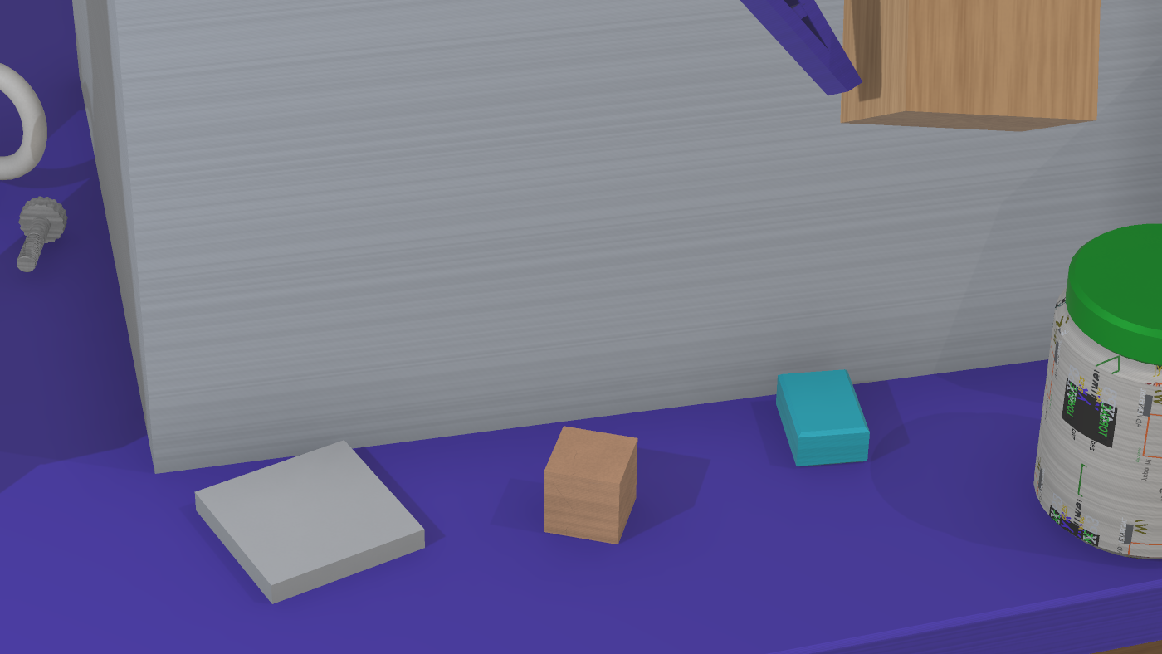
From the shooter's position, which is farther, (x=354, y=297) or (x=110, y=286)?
(x=110, y=286)

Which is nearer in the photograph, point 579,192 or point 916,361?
point 579,192

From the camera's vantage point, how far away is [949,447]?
1175 mm

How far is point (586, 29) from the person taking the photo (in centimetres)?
108.7

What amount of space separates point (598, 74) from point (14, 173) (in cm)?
30.7

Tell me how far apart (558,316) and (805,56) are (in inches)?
17.25

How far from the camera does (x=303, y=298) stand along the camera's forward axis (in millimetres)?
1125

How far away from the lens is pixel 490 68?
3.568 feet

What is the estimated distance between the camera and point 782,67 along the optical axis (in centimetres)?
111.5

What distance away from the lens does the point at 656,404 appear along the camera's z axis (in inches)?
46.90

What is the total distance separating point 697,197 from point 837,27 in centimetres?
8.3

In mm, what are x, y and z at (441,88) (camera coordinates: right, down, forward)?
(-50, -85, 1088)

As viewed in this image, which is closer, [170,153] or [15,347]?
[170,153]

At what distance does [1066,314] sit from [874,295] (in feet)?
0.345

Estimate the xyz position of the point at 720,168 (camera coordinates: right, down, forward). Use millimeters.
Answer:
(52, -58, 1135)

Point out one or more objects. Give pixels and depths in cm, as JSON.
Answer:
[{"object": "block", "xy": [822, 417], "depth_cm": 116.2}, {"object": "tile", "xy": [309, 521], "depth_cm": 111.9}]

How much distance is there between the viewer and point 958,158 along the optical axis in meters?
1.157

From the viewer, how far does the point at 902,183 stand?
1157 mm
